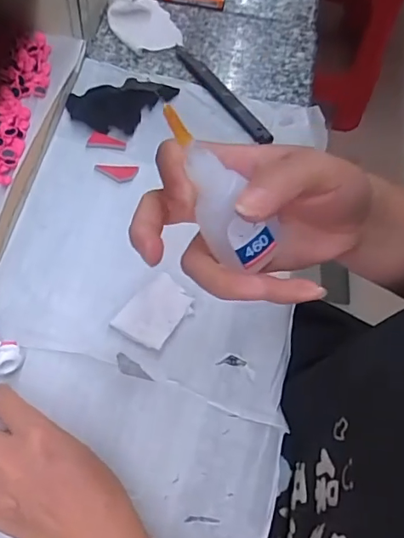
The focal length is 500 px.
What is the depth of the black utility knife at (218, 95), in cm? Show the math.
Edge pixels: (176, 47), (269, 143)
True size across the line of sight ≈ 13.0 cm
Size in the image = sqrt((269 - 176)^2 + (143 - 47)^2) = 134 px
Depth = focal length * true size / size in the image = 500 * 13.0 / 134 = 48.5 cm
